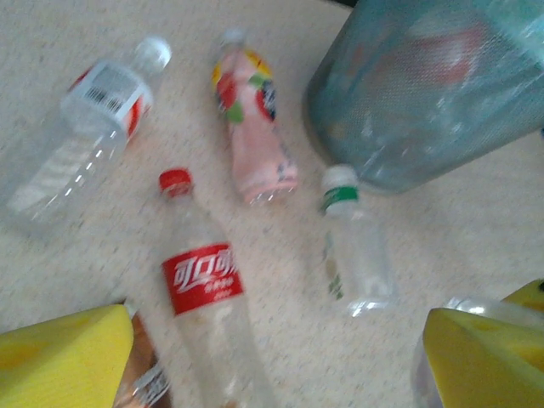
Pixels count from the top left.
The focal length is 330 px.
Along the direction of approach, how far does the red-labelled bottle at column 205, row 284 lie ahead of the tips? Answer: Something like 5.2 inches.
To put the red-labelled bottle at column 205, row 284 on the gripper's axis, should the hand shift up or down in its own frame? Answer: You'd move down.
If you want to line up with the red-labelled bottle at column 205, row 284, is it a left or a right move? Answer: left
